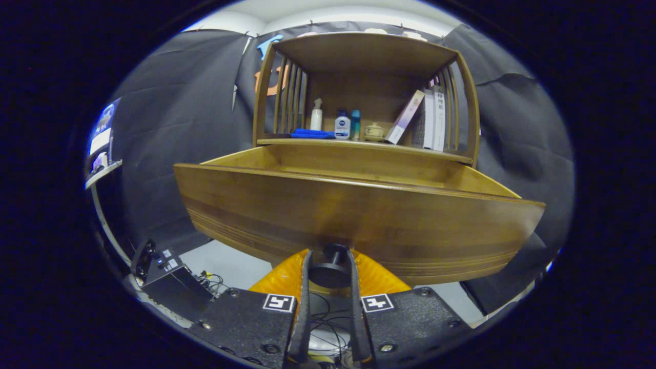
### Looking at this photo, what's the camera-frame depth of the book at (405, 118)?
That's 43.8 cm.

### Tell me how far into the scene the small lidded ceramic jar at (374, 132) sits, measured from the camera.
About 55.8 cm from the camera.

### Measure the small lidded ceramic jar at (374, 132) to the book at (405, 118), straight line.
Estimated: 14.3 cm.

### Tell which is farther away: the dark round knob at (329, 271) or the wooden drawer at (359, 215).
That would be the wooden drawer.

